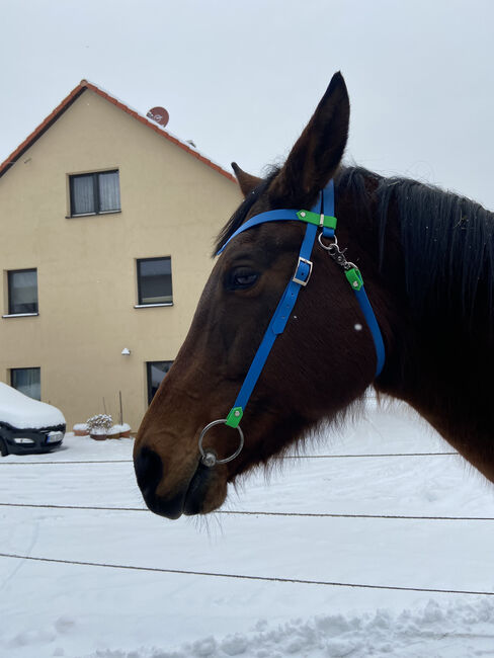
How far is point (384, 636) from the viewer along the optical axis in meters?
3.00

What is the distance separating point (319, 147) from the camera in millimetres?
1523

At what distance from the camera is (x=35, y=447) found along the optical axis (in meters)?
10.3

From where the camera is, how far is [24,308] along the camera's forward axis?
14.7m

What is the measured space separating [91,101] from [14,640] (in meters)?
13.8

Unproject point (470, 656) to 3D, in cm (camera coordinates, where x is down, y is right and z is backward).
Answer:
(167, 114, -276)

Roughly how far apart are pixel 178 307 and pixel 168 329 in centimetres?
62

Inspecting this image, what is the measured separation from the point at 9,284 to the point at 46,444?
6082 millimetres

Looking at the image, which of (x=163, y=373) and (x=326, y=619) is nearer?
(x=326, y=619)

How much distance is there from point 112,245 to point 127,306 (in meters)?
1.62

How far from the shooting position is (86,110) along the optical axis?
47.0 ft

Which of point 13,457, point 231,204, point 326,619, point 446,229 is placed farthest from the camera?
point 231,204

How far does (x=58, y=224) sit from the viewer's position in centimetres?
1434

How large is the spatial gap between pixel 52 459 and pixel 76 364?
14.8ft

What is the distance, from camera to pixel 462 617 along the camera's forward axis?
10.4 ft

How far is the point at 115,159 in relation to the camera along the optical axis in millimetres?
13992

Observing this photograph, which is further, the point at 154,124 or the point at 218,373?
the point at 154,124

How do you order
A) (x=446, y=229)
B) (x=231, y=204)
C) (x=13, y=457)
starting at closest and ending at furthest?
(x=446, y=229)
(x=13, y=457)
(x=231, y=204)

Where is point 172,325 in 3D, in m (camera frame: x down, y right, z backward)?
(-0.09, -1.85, -13.47)

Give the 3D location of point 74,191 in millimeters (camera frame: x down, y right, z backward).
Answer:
(-3677, -4626, -14523)

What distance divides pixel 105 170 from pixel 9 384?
625 centimetres

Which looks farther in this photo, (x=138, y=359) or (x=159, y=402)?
(x=138, y=359)

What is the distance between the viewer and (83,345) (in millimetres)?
14055
